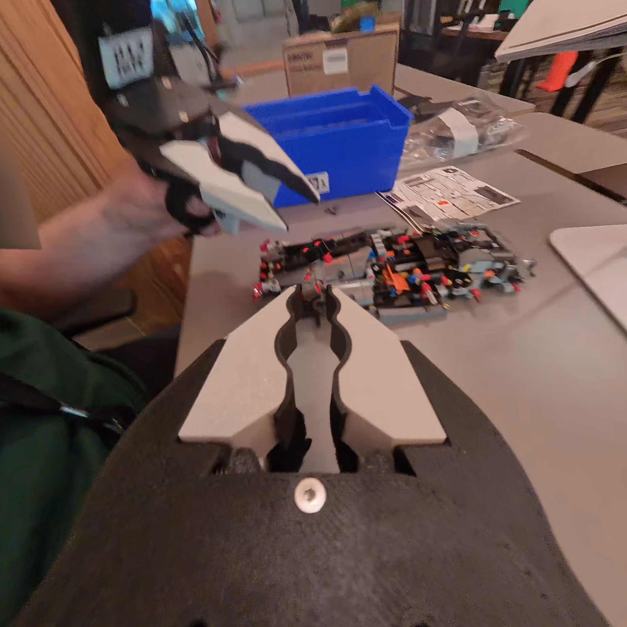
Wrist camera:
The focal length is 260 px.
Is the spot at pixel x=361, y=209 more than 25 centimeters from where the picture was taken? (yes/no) Yes.
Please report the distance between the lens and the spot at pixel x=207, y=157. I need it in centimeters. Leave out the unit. 19.2
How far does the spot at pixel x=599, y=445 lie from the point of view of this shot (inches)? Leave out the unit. 7.2
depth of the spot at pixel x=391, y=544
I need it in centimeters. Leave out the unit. 4.3
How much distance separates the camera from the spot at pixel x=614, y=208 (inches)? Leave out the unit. 13.5
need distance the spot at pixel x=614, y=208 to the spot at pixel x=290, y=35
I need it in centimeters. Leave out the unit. 672.7
